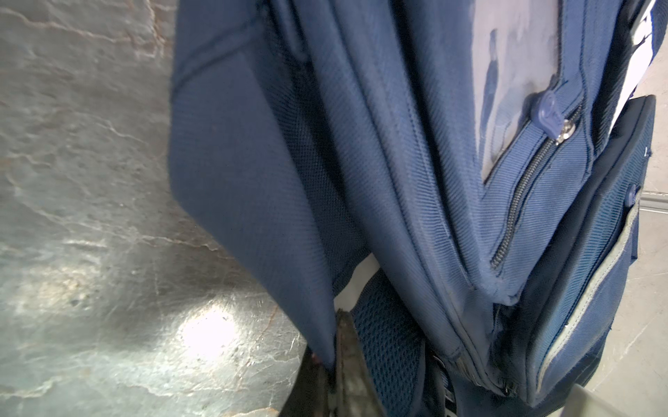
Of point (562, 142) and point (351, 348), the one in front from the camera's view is point (351, 348).
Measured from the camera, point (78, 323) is 8.2 centimeters away.
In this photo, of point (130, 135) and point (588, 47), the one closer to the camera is point (130, 135).
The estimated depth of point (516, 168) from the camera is 11.6 centimeters.
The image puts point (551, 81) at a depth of 11.3 centimeters.
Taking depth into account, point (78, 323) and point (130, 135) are 6.5 centimeters apart.
